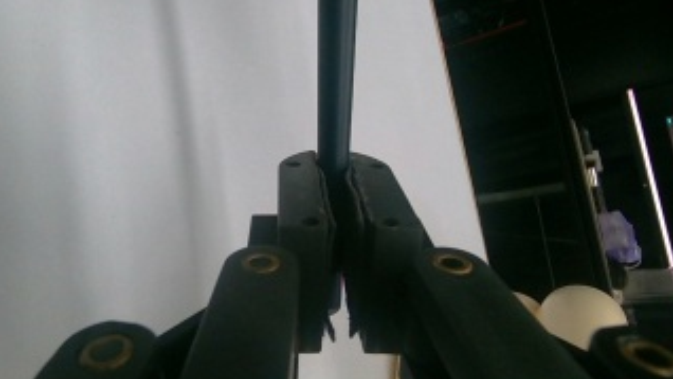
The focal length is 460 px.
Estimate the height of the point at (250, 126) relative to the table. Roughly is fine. 0 mm
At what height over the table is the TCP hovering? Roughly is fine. 51 mm
